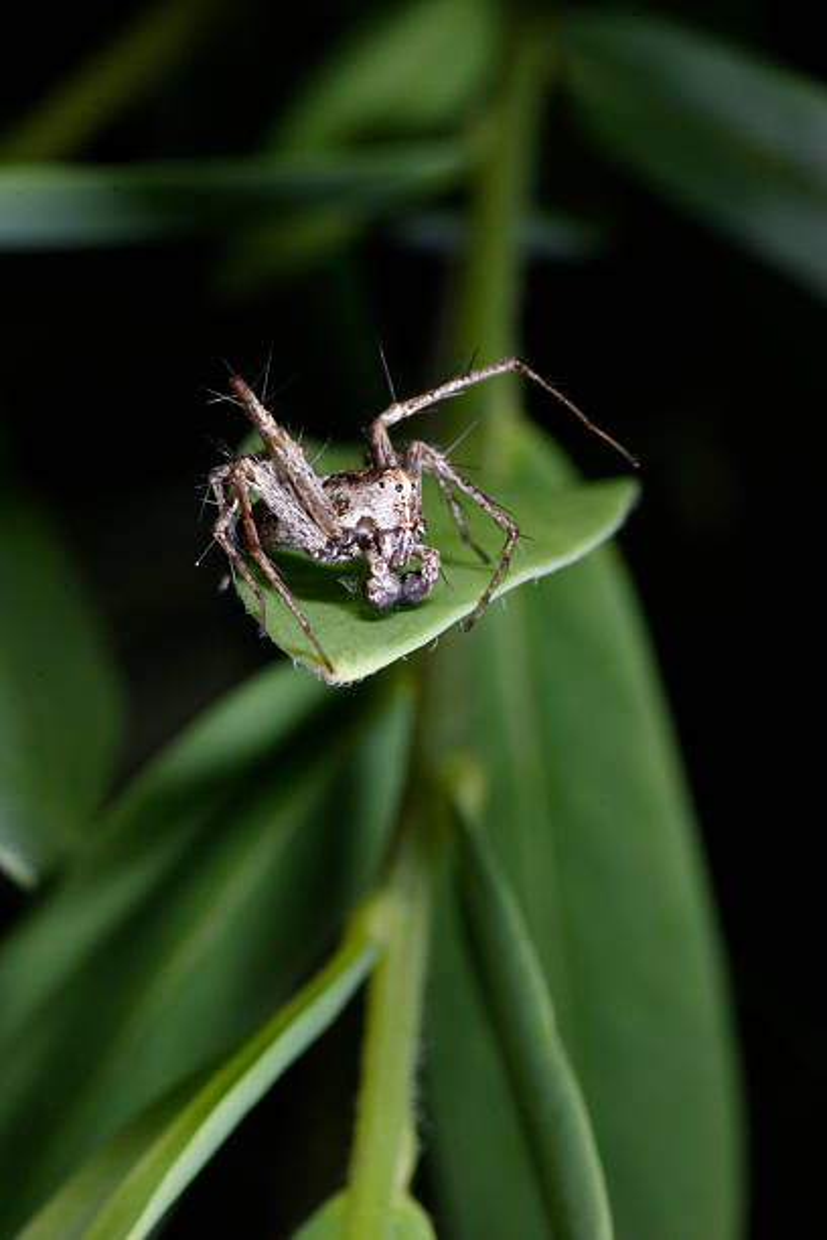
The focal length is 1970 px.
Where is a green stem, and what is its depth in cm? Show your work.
Position in the image: (436, 706)
Edge pixels: (365, 1232), (528, 17)
Size in pixels = √((528 − 365)² + (1232 − 17)²) = 1226 px
Real size ≈ 3.8 cm
Distance = focal length × real size ÷ size in pixels = 1970 × 3.8 ÷ 1226 = 6.1 cm
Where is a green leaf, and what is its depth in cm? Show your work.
Position in the image: (450, 596)
Edge pixels: (276, 641), (633, 495)
Size in pixels = √((633 − 276)² + (641 − 495)²) = 386 px
Real size ≈ 1.0 cm
Distance = focal length × real size ÷ size in pixels = 1970 × 1.0 ÷ 386 = 5.1 cm
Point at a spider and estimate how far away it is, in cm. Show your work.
Position in the image: (355, 503)
Edge pixels: (213, 527), (631, 458)
Size in pixels = √((631 − 213)² + (527 − 458)²) = 424 px
Real size ≈ 1.4 cm
Distance = focal length × real size ÷ size in pixels = 1970 × 1.4 ÷ 424 = 6.5 cm
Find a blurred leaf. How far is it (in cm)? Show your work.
Position in the image: (584, 918)
Edge pixels: (542, 438), (621, 1234)
Size in pixels = √((621 − 542)² + (1234 − 438)²) = 800 px
Real size ≈ 2.9 cm
Distance = focal length × real size ÷ size in pixels = 1970 × 2.9 ÷ 800 = 7.1 cm
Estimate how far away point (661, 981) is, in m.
0.07
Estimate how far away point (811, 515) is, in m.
0.09
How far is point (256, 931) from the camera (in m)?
0.06
